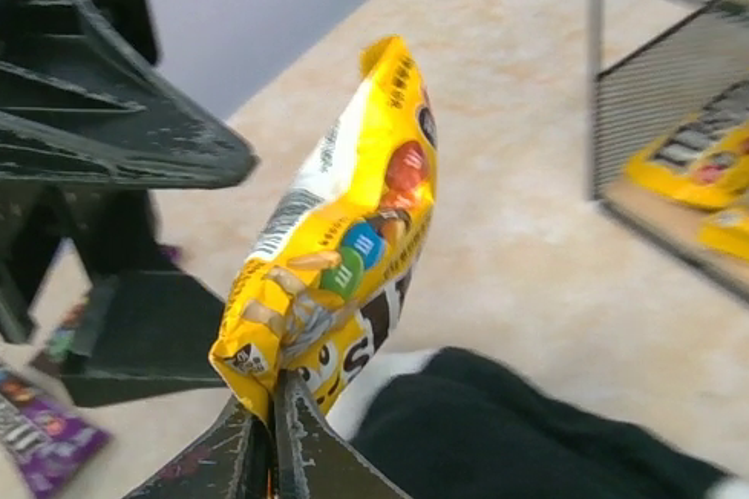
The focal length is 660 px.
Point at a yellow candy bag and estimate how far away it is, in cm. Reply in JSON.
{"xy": [317, 294], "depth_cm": 13.7}
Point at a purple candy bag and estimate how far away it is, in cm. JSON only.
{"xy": [51, 440], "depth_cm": 43.6}
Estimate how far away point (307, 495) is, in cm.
8.0
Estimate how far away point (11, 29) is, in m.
0.185
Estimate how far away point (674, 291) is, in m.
0.365
